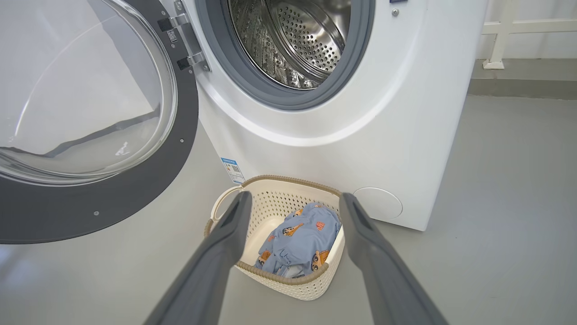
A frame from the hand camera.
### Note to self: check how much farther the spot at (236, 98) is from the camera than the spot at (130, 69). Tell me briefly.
Roughly 0.114 metres.

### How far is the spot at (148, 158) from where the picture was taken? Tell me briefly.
Looks like 0.449 metres.

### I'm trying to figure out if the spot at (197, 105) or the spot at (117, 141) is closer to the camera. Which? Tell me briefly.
The spot at (117, 141).

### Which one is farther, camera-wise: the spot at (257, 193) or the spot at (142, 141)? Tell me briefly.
the spot at (257, 193)

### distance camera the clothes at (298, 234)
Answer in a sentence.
I'd say 0.415 metres.

